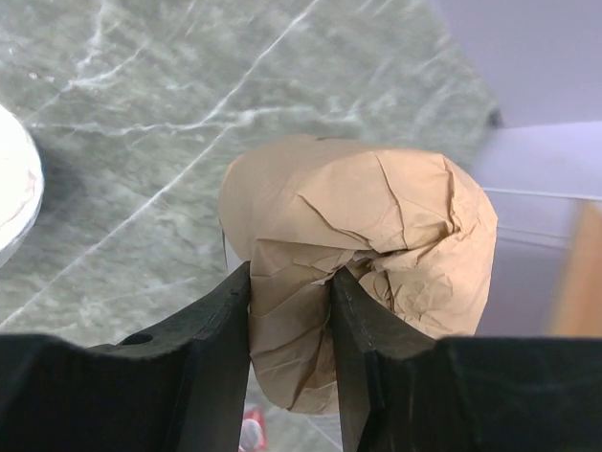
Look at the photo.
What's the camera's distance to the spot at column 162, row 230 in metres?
0.347 m
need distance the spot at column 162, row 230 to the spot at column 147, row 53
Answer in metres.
0.154 m
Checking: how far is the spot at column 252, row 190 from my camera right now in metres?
0.143 m
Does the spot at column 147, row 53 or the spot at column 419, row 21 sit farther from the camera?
The spot at column 419, row 21
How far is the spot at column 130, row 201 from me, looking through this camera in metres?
0.328 m
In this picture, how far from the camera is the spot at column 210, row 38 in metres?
0.346 m
